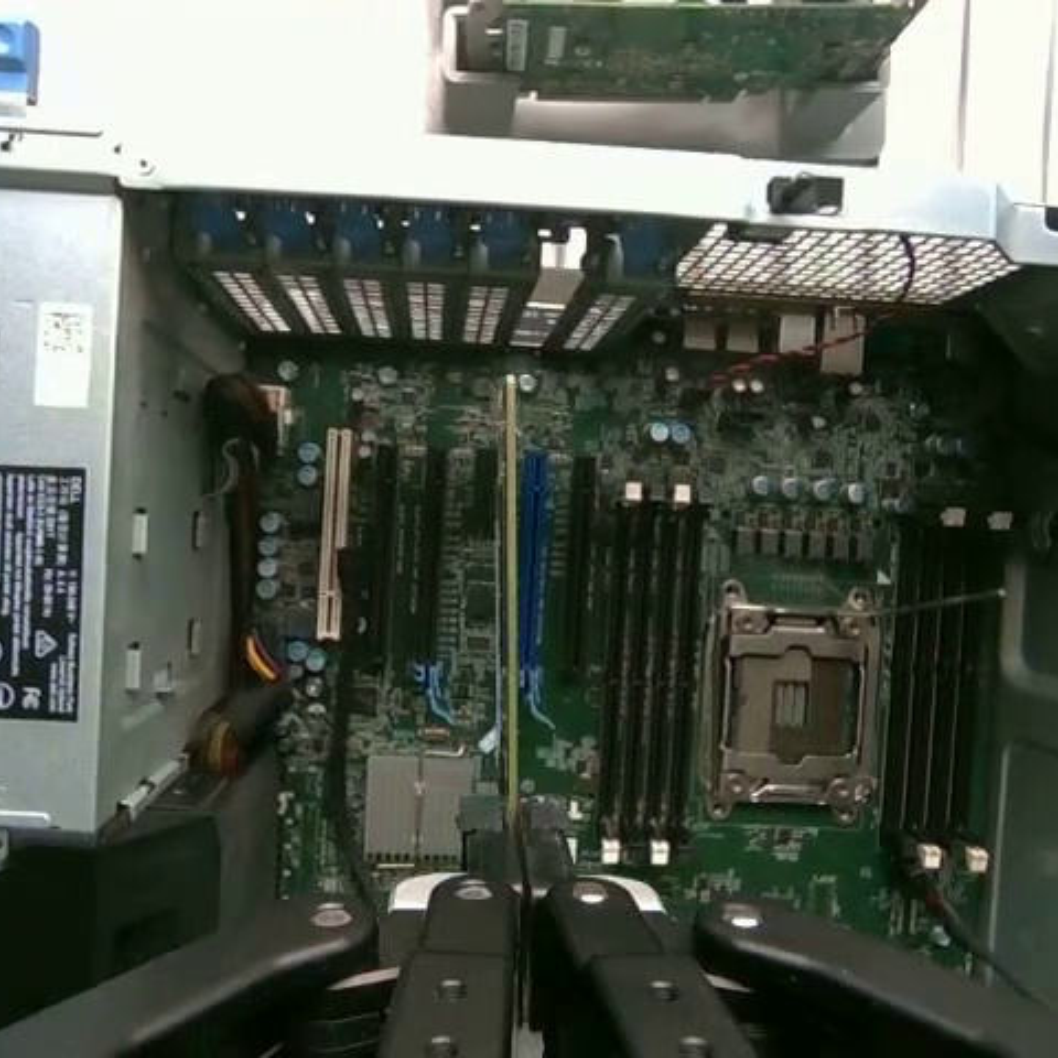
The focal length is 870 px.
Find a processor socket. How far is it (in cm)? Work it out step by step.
Pixel: (792, 673)
Edges: (787, 803), (794, 610)
Apparent size = sqrt((794 - 787)^2 + (803 - 610)^2) = 193 px
Physical size: about 8.3 cm
Depth = focal length * physical size / apparent size = 870 * 8.3 / 193 = 37.4 cm
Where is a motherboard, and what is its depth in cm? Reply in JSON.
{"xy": [666, 589], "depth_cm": 36.7}
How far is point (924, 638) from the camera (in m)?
0.37
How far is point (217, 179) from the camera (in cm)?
21.3
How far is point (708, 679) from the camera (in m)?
0.37
